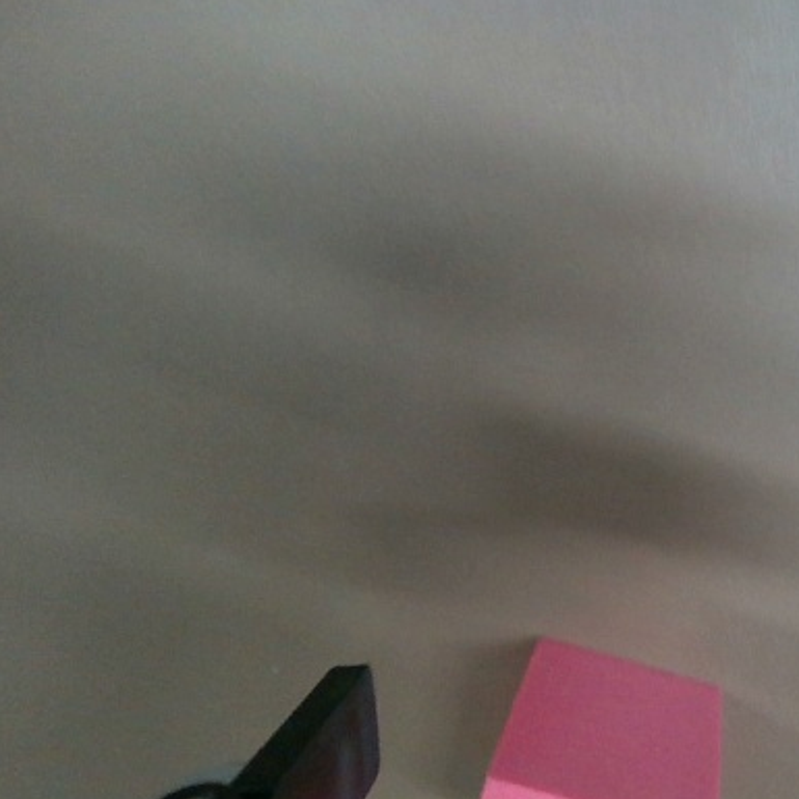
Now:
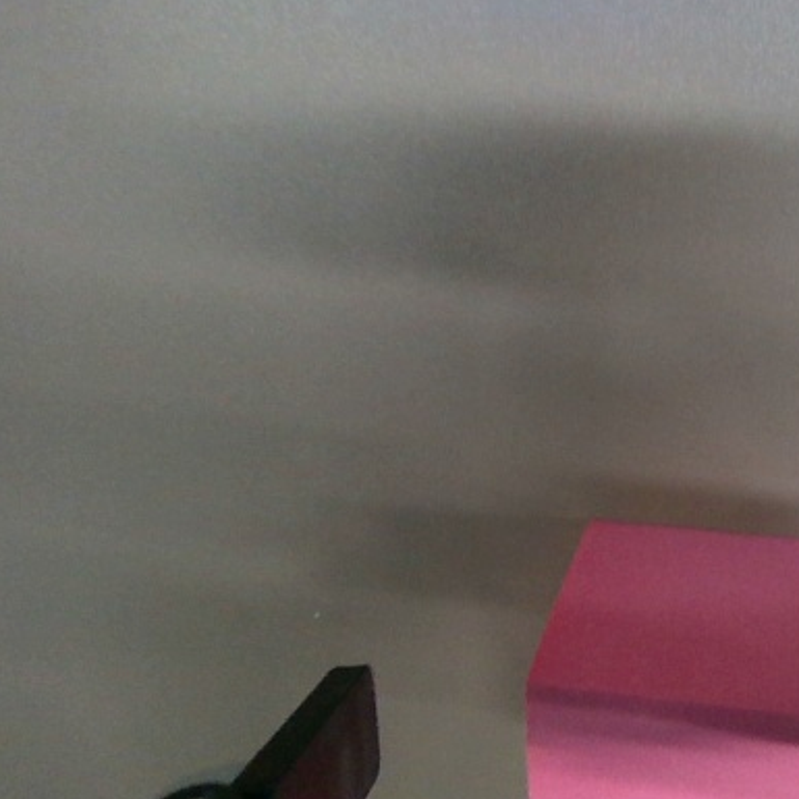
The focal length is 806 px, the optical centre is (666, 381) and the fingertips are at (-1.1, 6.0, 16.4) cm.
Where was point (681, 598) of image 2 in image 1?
[611, 721]
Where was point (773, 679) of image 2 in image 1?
[680, 798]
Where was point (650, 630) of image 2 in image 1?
[586, 746]
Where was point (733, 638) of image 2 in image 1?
[649, 763]
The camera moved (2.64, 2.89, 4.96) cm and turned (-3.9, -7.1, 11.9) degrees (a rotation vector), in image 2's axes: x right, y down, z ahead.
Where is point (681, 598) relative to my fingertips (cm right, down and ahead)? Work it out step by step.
In image 1: (611, 721)
Lens distortion: small
With the camera's turn undone = (611, 721) rotated by (3.9, 7.1, -11.9) degrees = (775, 653)
Parallax in x = 775 − 681 = 94 px
Pixels from centre = 775 − 666 = 109 px
Depth = (focal length × move right − pixels from centre × move ahead) ÷ parallax = (806 × 2.64 − 109 × 4.96) ÷ 94 = (2127.84 − 540.64) ÷ 94 = 1587.2 ÷ 94 = 16.9 cm
Right of the camera = (x − centre x) × depth ÷ focal length = (681 − 666) × 16.9 ÷ 806 = 0.3 cm
Down from the camera = (y − centre y) × depth ÷ focal length = (598 − 381) × 16.9 ÷ 806 = 4.5 cm
Offset = (right, down, depth) − fingertips = (0.3, 4.5, 16.9) − (-1.1, 6.0, 16.4) = (1.4, -1.5, 0.5) cm
If I closed now, would that point be between the fingertips? maybe
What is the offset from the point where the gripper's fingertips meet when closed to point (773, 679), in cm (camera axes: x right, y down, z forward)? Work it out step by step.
In image 1: (680, 798)
Lens distortion: small
With the camera's turn undone = (680, 798) rotated by (3.9, 7.1, -11.9) degrees = (857, 715)
Parallax in x = 857 − 773 = 84 px
Pixels from centre = 857 − 666 = 191 px
Depth = (focal length × move right − pixels from centre × move ahead) ÷ parallax = (806 × 2.64 − 191 × 4.96) ÷ 84 = (2127.84 − 947.36) ÷ 84 = 1180.48 ÷ 84 = 14.1 cm
Right of the camera = (x − centre x) × depth ÷ focal length = (773 − 666) × 14.1 ÷ 806 = 1.9 cm
Down from the camera = (y − centre y) × depth ÷ focal length = (679 − 381) × 14.1 ÷ 806 = 5.2 cm
Offset = (right, down, depth) − fingertips = (1.9, 5.2, 14.1) − (-1.1, 6.0, 16.4) = (3.0, -0.8, -2.3) cm
If I closed now, would that point be between the fingertips? maybe
